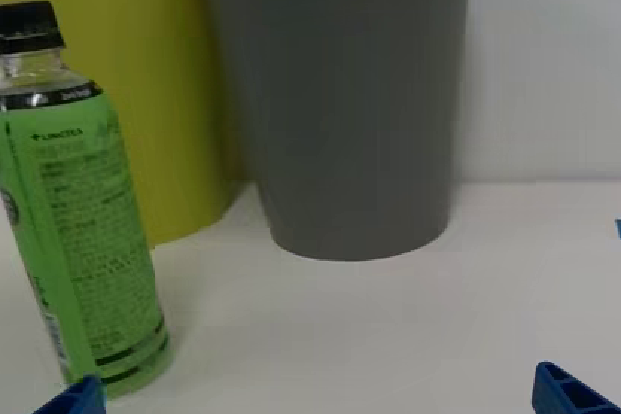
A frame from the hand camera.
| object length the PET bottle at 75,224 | 20 cm |
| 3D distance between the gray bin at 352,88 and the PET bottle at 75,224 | 19 cm |
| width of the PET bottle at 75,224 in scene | 6 cm |
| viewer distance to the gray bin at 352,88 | 38 cm |
